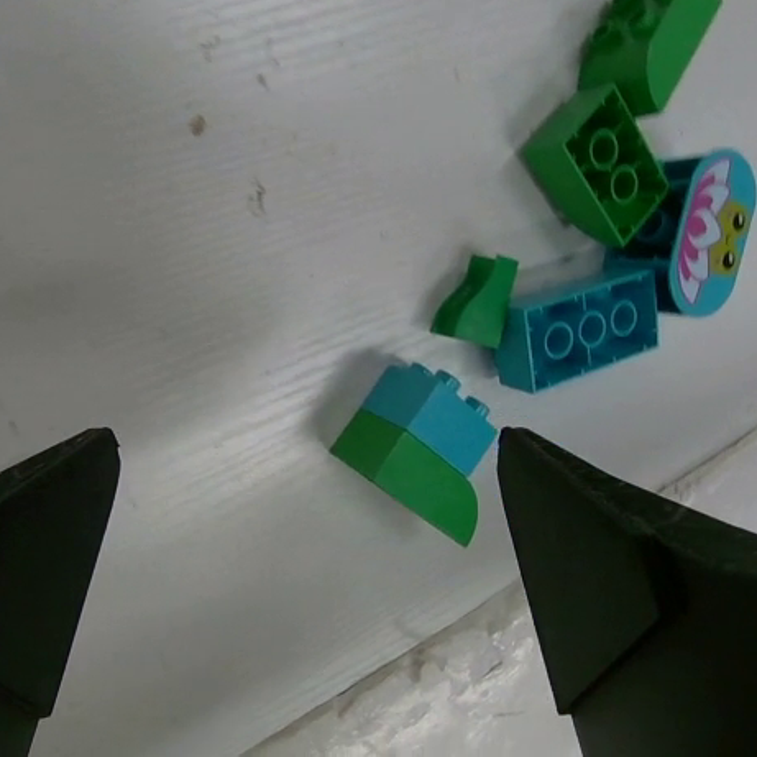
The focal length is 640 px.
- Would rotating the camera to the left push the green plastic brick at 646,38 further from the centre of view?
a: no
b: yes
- b
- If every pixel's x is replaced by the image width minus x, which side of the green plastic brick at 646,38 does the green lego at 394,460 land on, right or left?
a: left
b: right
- b
